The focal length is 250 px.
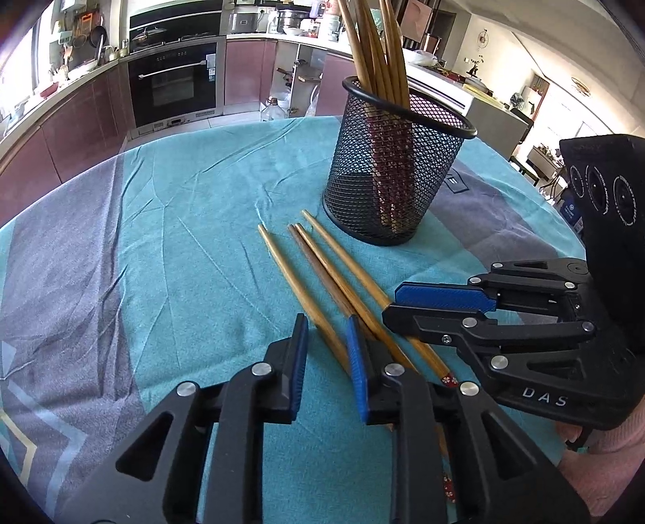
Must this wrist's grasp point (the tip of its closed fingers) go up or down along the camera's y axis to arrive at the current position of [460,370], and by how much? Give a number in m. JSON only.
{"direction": "down", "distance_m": 0.033}

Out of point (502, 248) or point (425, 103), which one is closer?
point (425, 103)

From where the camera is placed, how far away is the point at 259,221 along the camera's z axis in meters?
0.169

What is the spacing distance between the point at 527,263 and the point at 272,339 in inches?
6.41

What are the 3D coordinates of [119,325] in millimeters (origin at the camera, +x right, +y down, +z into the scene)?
(-119, 37, 102)

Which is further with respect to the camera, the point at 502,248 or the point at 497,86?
the point at 497,86

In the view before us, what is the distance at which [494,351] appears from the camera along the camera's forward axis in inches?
3.04

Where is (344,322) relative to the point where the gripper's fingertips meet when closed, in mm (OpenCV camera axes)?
(11, 0, 5)

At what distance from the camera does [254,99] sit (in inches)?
74.82

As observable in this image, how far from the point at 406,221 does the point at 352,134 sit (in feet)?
0.231

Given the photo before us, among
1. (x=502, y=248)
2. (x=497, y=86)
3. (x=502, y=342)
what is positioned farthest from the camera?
(x=497, y=86)

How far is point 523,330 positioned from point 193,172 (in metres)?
0.251

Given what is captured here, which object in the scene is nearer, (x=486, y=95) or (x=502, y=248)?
(x=502, y=248)

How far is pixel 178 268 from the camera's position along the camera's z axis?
13.3 cm

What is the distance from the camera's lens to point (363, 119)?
121 mm

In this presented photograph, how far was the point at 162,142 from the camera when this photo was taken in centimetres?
19.7

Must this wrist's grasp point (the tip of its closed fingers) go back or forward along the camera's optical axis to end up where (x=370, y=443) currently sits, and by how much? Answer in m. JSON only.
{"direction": "back", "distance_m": 0.034}

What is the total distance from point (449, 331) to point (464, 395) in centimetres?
4.2

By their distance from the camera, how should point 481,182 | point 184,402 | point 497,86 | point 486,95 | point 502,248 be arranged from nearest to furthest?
point 184,402 < point 502,248 < point 481,182 < point 486,95 < point 497,86

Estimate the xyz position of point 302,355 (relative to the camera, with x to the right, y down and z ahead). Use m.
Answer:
(-0.009, 0.039, 0.096)

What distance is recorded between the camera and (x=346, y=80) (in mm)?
120

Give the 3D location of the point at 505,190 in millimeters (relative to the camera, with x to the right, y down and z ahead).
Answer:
(276, -107, 297)

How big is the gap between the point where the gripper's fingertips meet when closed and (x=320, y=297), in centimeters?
1.8

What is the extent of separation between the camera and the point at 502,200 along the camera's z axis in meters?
0.274

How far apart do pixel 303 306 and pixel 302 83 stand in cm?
171.5

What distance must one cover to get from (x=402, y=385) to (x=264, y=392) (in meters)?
0.044

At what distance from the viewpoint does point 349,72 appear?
88.0cm
